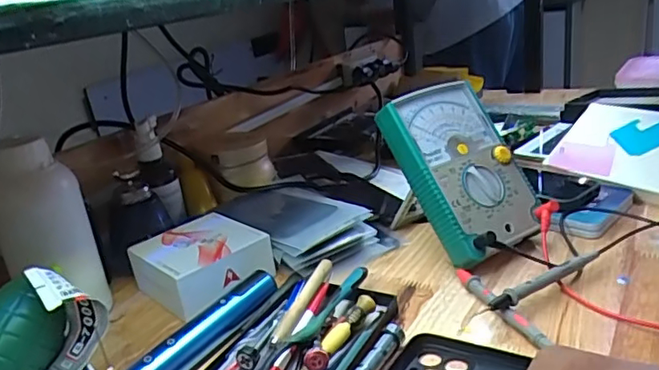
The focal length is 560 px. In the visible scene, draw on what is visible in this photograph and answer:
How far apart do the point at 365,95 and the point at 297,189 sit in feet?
1.465

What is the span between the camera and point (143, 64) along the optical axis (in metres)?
0.681

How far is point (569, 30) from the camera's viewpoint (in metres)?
2.255

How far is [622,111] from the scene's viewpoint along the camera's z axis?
66.4 centimetres

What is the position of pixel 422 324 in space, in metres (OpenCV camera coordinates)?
(0.074, 0.112, 0.451)

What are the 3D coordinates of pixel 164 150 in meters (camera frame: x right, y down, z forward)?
(-0.190, -0.040, 0.650)

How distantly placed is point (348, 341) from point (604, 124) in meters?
0.478

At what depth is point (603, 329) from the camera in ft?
1.354

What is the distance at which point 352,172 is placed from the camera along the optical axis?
73.5 cm

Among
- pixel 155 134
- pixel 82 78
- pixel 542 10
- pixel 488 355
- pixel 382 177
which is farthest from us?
pixel 542 10

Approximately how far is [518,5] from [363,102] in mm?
786

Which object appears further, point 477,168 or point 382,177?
point 382,177

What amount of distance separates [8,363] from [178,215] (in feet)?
0.927

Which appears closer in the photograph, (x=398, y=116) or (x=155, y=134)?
(x=398, y=116)

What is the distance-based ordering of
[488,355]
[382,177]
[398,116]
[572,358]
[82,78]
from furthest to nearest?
[82,78], [382,177], [398,116], [488,355], [572,358]

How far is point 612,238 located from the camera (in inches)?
21.17

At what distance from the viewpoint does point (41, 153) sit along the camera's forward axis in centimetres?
46.4

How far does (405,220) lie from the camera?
0.607 metres

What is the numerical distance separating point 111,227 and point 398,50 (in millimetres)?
722

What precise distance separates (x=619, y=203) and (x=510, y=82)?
173.0 cm

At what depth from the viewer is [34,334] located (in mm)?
385

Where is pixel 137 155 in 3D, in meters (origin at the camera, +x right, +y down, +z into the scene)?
(-0.214, -0.033, 0.626)

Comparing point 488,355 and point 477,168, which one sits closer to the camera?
point 488,355
